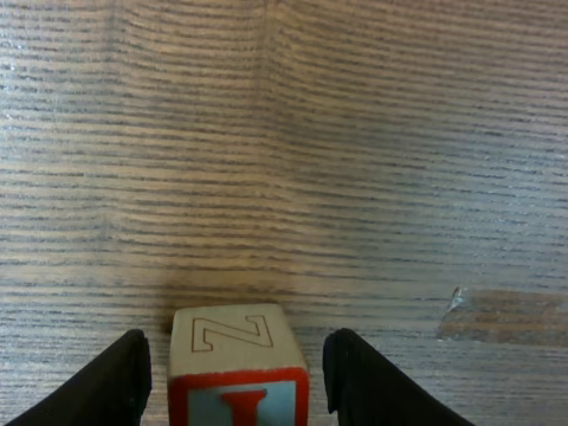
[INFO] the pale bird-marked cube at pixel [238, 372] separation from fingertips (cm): 1.3
